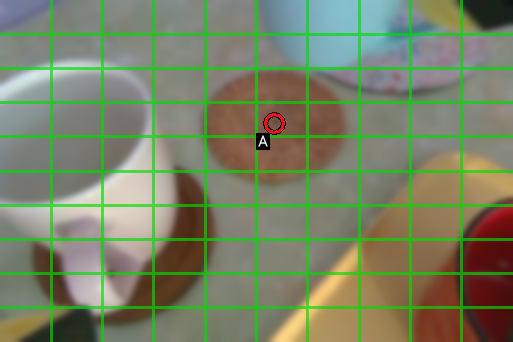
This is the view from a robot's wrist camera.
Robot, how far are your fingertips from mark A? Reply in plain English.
The separation between the fingertips and mark A measures 23.5 cm.
